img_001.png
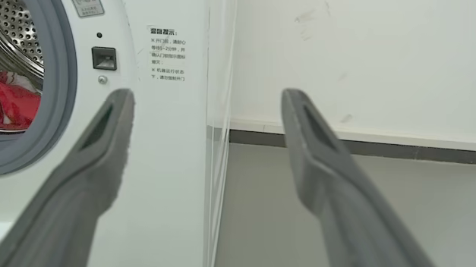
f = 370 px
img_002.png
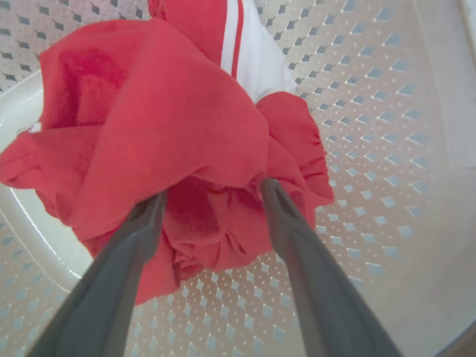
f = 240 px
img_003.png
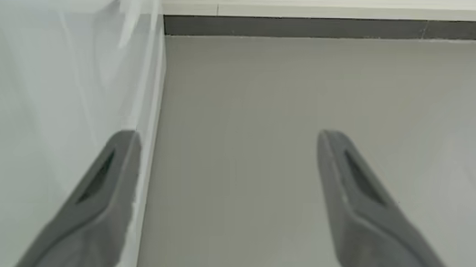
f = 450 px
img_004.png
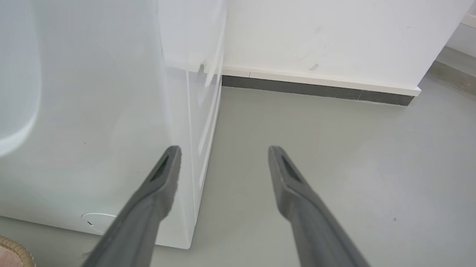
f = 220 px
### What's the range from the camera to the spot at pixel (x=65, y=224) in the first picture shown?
7.0 cm

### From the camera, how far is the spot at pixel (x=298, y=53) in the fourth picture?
72.7 cm

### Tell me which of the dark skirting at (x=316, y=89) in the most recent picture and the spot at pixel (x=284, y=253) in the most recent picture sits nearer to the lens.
The spot at pixel (x=284, y=253) in the most recent picture

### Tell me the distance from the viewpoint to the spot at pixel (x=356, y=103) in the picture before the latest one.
73.9 cm

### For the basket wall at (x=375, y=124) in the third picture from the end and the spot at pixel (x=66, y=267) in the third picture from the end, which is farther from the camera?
The spot at pixel (x=66, y=267) in the third picture from the end

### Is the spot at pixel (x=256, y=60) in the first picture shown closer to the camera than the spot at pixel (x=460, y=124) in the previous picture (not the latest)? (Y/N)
N

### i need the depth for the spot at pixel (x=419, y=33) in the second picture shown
12.0 cm

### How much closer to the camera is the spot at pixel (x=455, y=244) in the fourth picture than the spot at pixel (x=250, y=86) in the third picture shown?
30.5 cm

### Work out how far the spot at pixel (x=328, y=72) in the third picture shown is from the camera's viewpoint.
79.8 cm

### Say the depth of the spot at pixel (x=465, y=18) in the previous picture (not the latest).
82.4 cm

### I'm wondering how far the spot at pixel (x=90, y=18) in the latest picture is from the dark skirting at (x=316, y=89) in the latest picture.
78.1 cm

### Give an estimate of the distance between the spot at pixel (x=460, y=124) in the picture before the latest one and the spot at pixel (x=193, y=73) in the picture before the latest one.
44.4 cm

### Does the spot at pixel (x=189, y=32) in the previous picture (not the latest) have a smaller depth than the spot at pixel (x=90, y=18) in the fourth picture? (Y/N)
N

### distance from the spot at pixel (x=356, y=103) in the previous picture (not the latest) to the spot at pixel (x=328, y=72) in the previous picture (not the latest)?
8.9 cm

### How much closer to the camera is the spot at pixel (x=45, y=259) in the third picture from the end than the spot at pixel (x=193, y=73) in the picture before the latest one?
60.3 cm

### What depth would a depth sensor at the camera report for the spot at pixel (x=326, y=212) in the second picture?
19.8 cm

